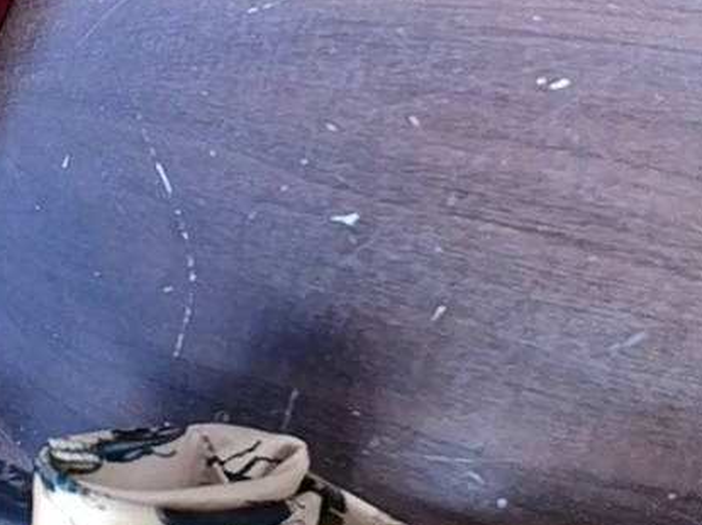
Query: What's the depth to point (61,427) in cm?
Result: 15.4
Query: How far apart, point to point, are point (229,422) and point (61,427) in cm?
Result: 7.2
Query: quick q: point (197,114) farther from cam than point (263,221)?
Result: yes
